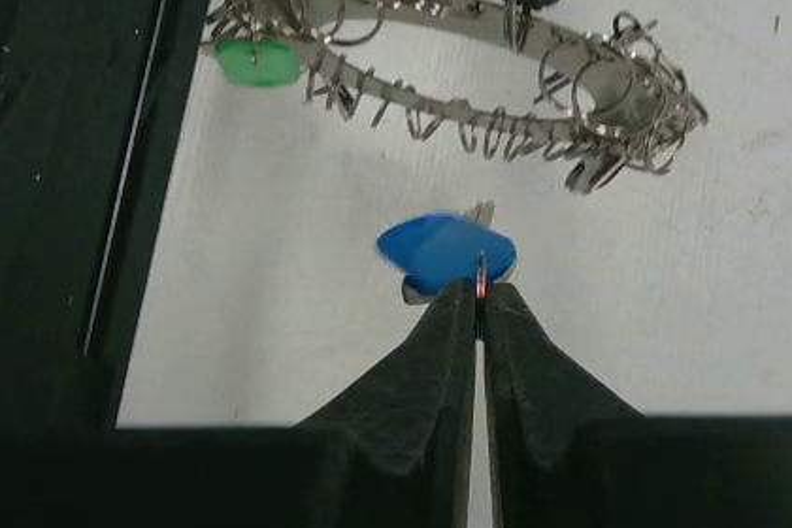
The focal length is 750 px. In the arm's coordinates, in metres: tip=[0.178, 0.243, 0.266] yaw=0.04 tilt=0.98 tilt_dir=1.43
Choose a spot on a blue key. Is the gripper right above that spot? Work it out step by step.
Blue key: at (440, 246)
Going straight down, the gripper lands at: (354, 280)
Offset right in the picture ≈ -0.006 m (measured parallel to the ground, though from here the point appears right of the landing spot)
Offset up in the picture ≈ 0.011 m
Picture right, in the arm's axes = (cos(yaw), sin(yaw)) = (cos(0.04), sin(0.04)) = (0.999, 0.040)
Picture up, in the arm's axes = (-sin(yaw), cos(yaw)) = (-0.040, 0.999)
Move = offset right × picture right + offset up × picture up = -0.006 × (0.999, 0.040) + 0.011 × (-0.040, 0.999) = (-0.006, 0.011) m
Target = tip + move = (0.178, 0.243) + (-0.006, 0.011) = (0.172, 0.254) m
Distance to move = √((-0.006)² + 0.011²) = 0.013 m
Lined up (within 0.02 m)? 0.013 < 0.02, so yes
